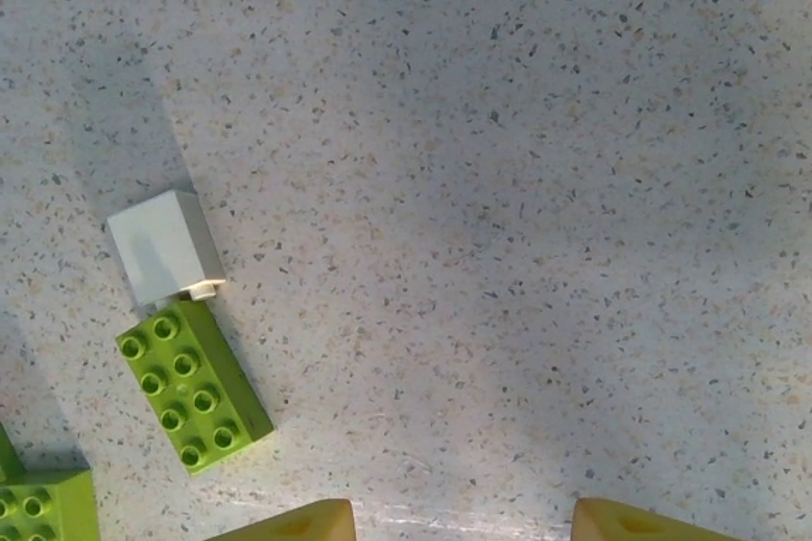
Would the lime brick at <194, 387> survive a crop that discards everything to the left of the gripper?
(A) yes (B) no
(B)
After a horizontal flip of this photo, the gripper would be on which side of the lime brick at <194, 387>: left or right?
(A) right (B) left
(B)
